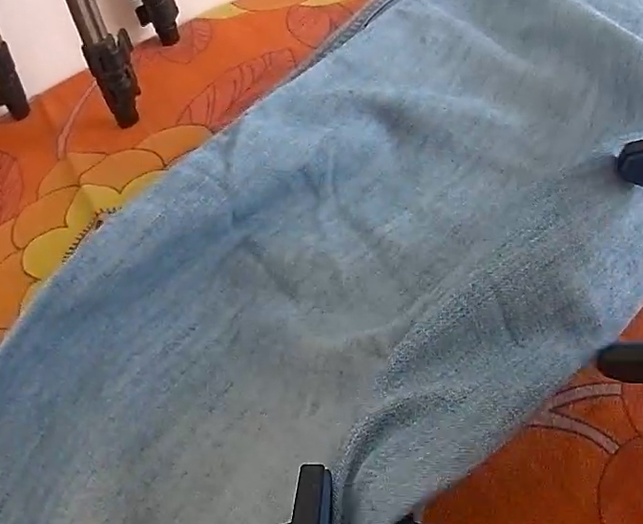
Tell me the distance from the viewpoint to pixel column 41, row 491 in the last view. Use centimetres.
15.8 centimeters
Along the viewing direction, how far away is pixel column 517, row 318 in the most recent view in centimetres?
15.6 centimeters
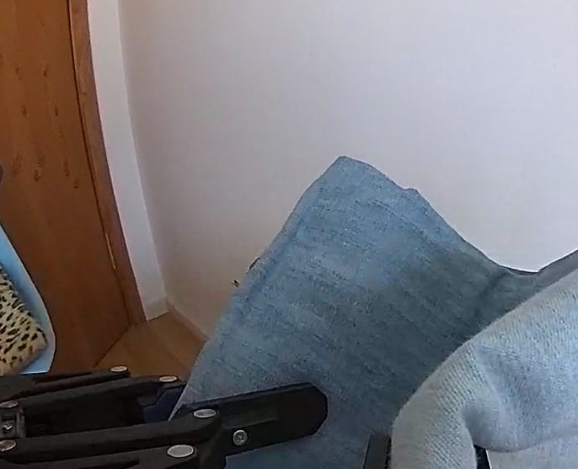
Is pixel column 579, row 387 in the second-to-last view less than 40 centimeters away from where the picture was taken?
yes
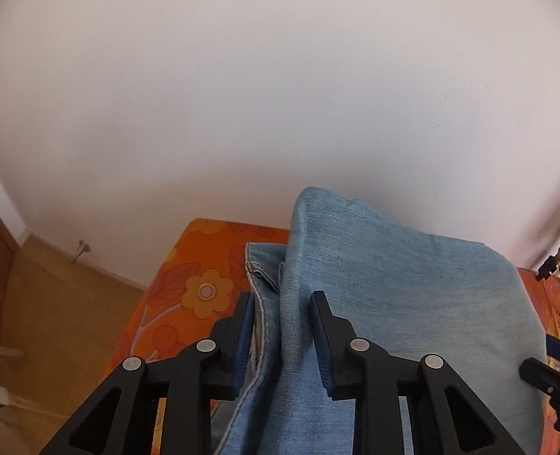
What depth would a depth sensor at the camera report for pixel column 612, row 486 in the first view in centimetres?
15.5 centimeters
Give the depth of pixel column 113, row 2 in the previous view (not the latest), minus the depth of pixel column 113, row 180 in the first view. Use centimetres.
115.5 centimeters
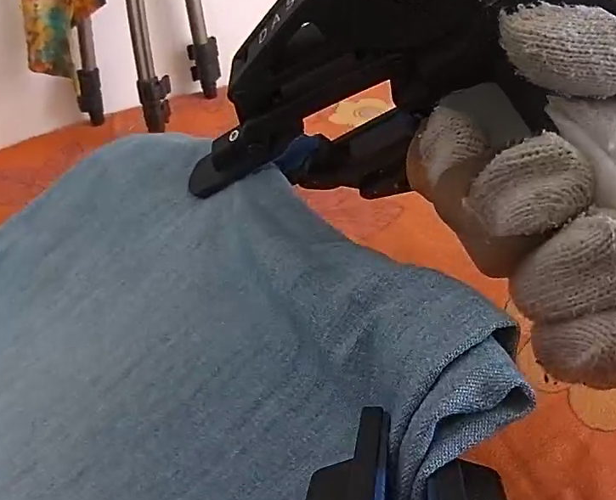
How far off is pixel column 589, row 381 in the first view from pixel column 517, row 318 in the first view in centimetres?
5.0 centimeters
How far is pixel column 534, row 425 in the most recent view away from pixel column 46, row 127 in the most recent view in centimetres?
47.1 centimeters
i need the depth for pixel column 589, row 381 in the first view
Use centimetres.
18.1 centimeters
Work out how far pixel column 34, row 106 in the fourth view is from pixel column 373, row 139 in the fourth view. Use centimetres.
37.0 centimeters
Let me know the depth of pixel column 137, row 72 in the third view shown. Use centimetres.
22.8 centimeters
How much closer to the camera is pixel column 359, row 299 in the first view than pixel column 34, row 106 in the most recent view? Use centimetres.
23.3 centimeters
